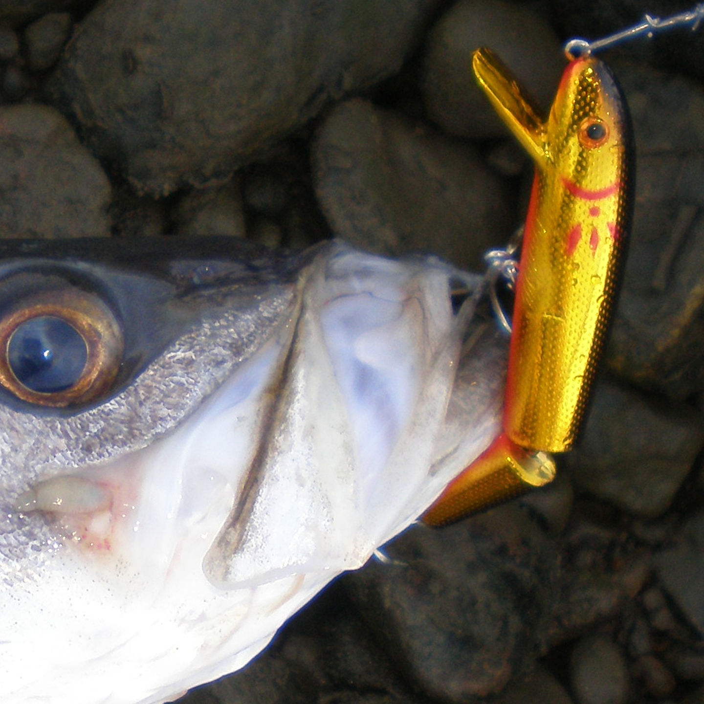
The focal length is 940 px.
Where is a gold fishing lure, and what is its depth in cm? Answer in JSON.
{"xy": [555, 274], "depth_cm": 18.9}
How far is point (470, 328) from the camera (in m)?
0.206
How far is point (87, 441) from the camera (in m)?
0.183
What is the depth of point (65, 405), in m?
0.186
